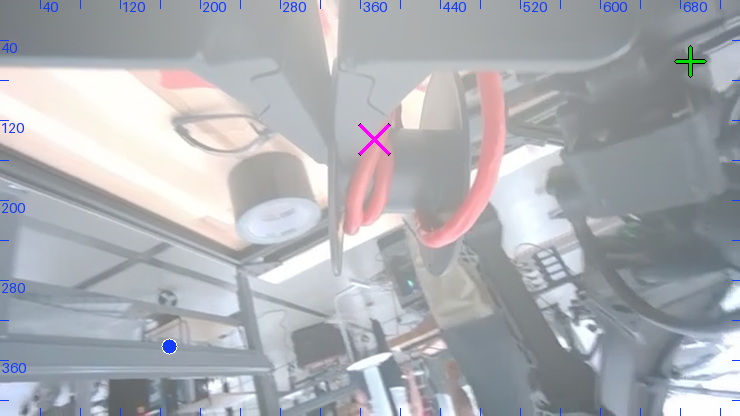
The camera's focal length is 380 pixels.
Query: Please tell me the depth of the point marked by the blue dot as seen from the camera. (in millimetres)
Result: 1395
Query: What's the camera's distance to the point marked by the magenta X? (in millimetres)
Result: 109
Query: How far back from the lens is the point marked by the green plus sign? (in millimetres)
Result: 164
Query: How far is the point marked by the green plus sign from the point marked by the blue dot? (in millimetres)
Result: 1632
